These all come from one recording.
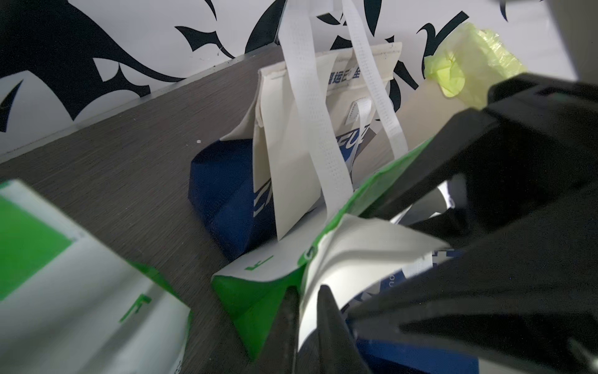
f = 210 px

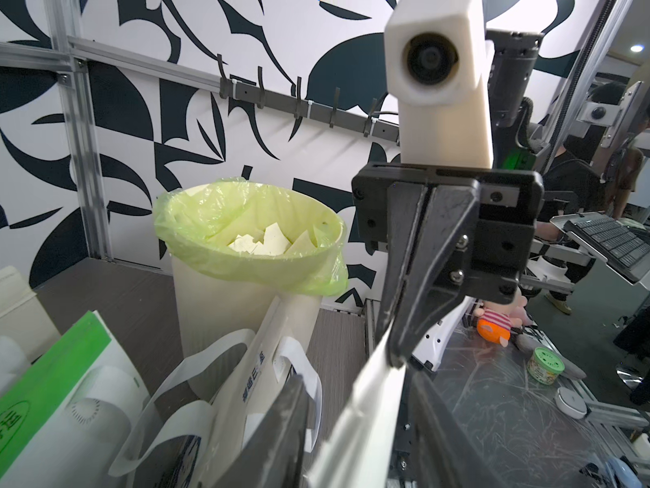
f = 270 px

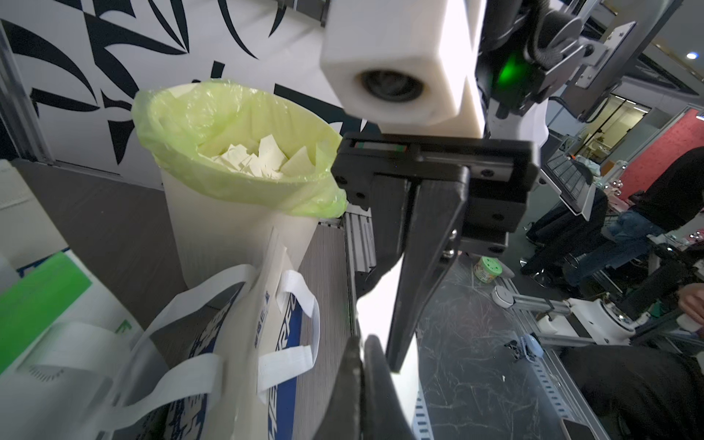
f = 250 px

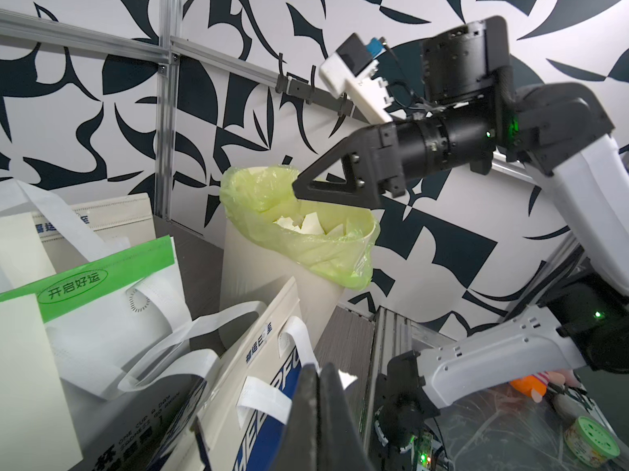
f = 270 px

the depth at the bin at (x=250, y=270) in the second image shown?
Approx. 34.4 cm
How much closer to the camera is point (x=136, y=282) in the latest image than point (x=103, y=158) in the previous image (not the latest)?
30.0 cm
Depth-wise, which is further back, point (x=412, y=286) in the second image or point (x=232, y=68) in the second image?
Point (x=232, y=68) in the second image
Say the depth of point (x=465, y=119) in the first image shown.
Approx. 8.1 cm
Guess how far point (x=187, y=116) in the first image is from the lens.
Approx. 37.9 cm
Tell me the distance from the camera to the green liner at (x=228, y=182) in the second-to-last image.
Approx. 26.9 cm
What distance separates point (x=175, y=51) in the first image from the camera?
Approx. 38.3 cm
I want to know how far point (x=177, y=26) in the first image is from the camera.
Approx. 36.0 cm
